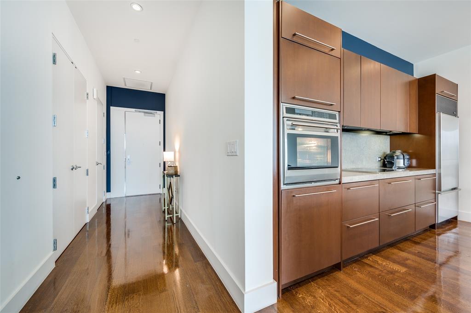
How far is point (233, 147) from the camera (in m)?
1.521
